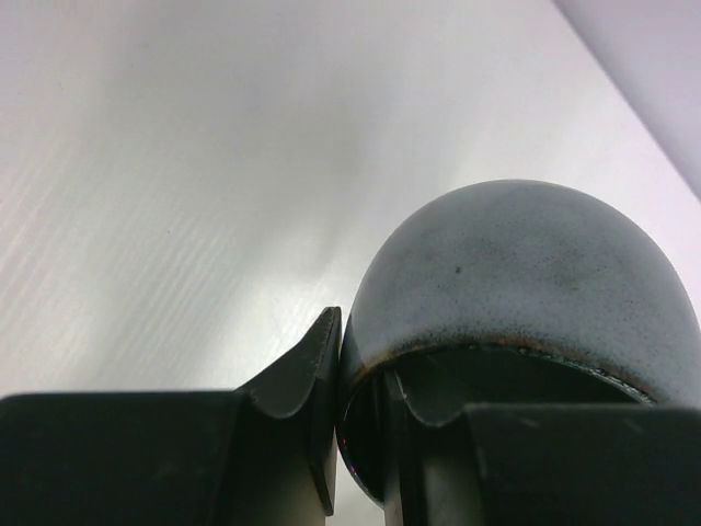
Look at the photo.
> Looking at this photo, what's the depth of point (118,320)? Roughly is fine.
21cm
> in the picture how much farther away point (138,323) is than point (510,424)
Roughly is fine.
18cm
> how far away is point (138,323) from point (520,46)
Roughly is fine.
26cm
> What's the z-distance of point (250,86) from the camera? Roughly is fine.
20cm
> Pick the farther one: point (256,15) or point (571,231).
point (256,15)
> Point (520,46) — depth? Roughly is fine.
25cm
